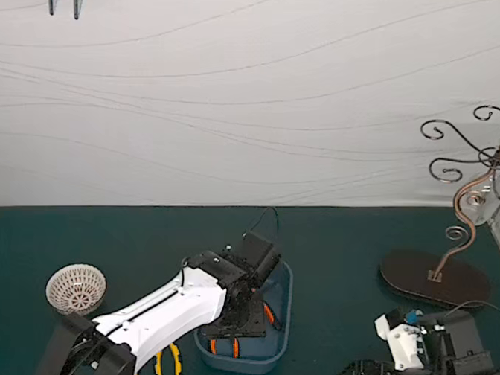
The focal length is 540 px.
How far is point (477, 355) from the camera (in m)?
0.652
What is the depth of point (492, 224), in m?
1.287
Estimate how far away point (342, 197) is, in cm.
124.4
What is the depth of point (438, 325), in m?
0.664
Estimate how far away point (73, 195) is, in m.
1.247
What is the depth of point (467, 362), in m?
0.648
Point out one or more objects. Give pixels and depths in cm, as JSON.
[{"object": "white round strainer", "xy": [77, 289], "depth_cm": 108.2}, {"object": "brown metal jewelry stand", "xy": [411, 273], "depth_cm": 111.0}]
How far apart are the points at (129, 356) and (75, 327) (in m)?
0.067
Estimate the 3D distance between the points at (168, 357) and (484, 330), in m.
0.547
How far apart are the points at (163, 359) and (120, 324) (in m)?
0.443
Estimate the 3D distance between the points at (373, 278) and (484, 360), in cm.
50.5
